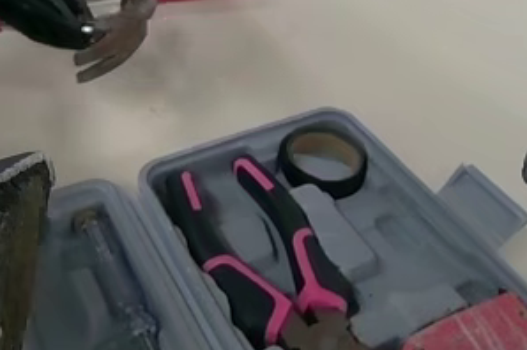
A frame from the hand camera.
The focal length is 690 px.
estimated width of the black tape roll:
0.04 metres
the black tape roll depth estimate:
0.35 metres
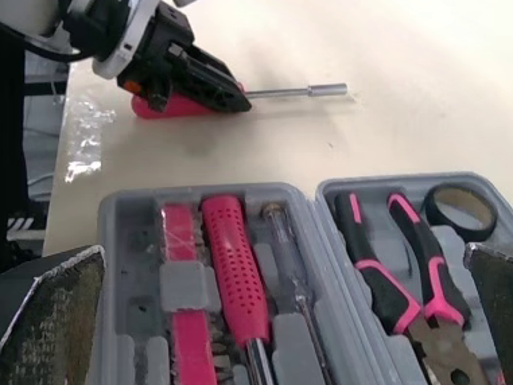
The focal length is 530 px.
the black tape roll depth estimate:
0.33 metres
